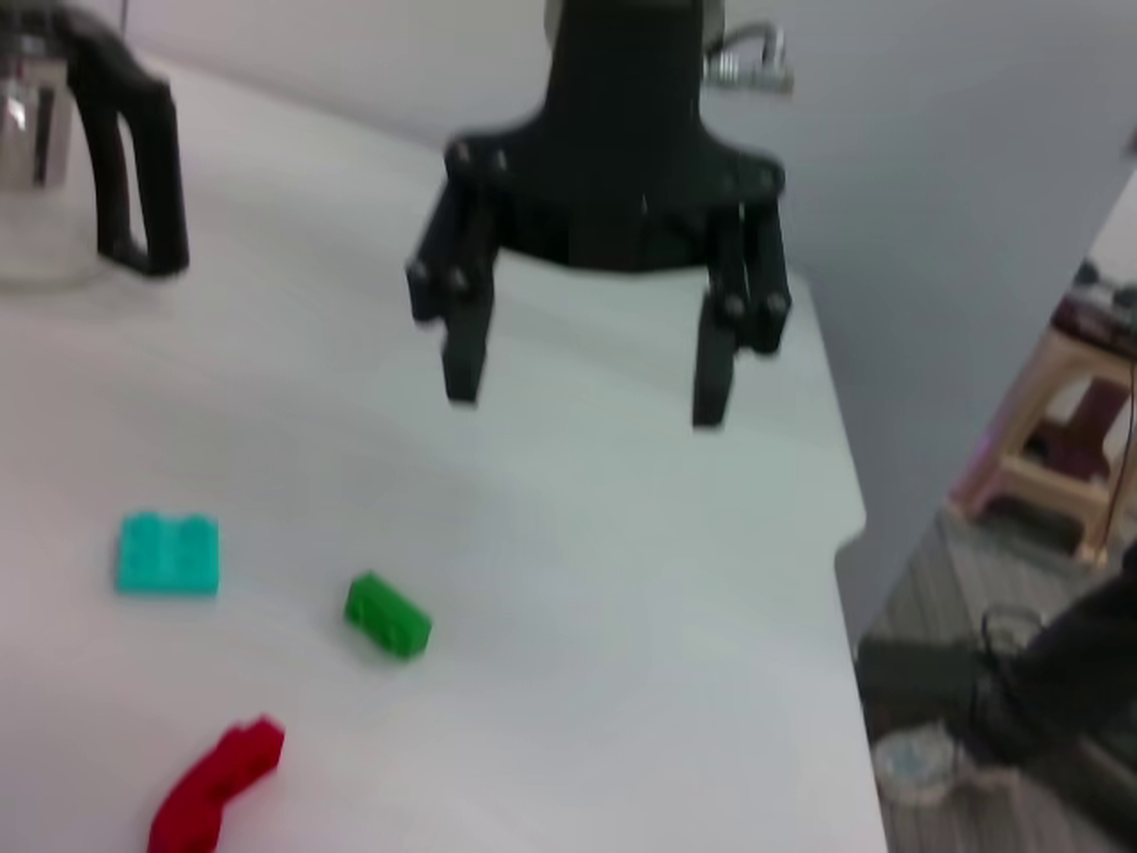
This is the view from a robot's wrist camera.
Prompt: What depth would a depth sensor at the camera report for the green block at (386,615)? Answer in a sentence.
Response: The green block at (386,615) lies at roughly 363 mm from the camera.

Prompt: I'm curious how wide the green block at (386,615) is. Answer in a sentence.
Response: Edge to edge, the green block at (386,615) spans 18 mm.

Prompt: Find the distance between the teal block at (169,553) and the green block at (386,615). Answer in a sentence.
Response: The green block at (386,615) lies at a distance from the teal block at (169,553) of about 75 mm.

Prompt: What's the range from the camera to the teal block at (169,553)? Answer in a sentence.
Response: The distance between the lens and the teal block at (169,553) is 363 mm.

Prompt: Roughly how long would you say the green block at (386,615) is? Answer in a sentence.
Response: The longest visible dimension of the green block at (386,615) is 33 mm.

